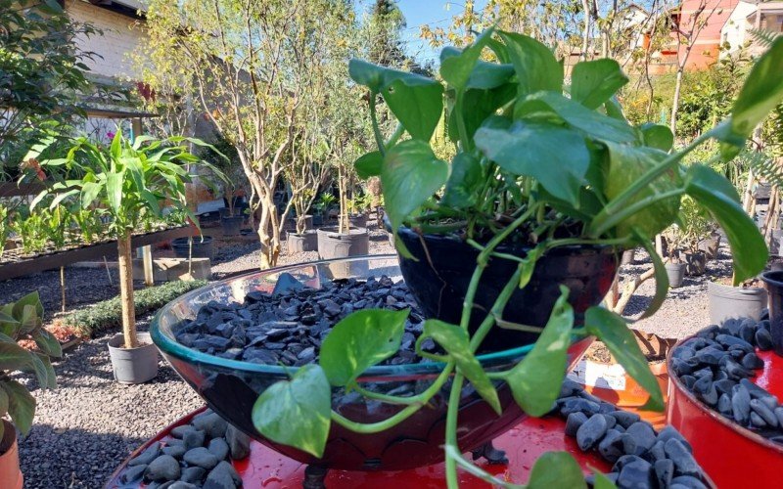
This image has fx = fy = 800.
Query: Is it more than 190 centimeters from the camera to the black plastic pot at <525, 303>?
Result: no
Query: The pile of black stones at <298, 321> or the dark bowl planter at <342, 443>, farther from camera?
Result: the pile of black stones
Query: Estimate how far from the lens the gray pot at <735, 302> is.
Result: 312.4 centimeters
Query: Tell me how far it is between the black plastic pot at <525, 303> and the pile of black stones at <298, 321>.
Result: 29.9 centimeters
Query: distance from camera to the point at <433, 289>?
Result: 85.5 centimeters
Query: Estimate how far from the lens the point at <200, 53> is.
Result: 388.2 centimeters
